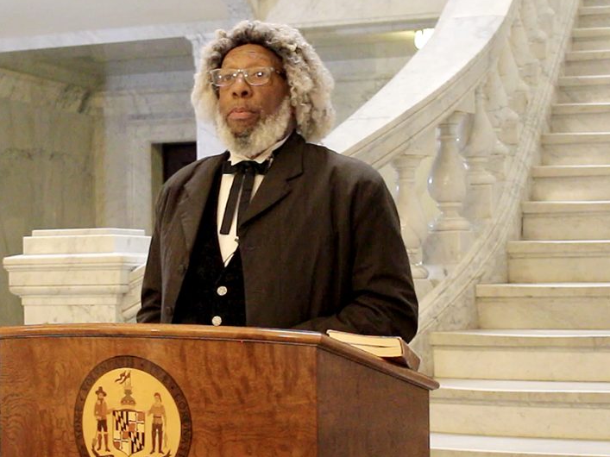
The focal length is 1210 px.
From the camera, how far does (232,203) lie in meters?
2.36

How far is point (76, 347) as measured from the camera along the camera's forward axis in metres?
1.81

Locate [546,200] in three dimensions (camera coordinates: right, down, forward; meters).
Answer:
(1.15, -0.13, 5.81)

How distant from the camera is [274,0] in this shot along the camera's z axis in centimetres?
913

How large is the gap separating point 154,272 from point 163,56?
9094 mm

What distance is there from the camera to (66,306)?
146 inches

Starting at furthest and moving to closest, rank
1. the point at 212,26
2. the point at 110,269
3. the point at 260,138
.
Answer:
the point at 212,26
the point at 110,269
the point at 260,138

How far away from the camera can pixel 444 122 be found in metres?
4.79

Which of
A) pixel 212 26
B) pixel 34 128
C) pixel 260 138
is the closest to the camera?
pixel 260 138

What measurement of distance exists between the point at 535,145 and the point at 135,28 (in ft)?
14.1

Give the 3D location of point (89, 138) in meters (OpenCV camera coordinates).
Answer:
(-2.20, -0.92, 12.25)

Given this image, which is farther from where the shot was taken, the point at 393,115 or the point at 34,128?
the point at 34,128

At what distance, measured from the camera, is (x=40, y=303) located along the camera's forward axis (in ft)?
12.5

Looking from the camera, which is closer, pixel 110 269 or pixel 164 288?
pixel 164 288

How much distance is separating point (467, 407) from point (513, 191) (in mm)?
1560

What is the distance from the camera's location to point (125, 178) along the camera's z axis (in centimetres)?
1214

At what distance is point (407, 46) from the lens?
33.7ft

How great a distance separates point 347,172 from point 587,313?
2.66 meters

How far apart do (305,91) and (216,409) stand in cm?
85

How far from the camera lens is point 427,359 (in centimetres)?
460

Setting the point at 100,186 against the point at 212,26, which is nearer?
the point at 212,26

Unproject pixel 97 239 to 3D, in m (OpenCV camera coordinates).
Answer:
(-0.64, 0.03, 3.74)

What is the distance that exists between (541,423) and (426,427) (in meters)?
2.01
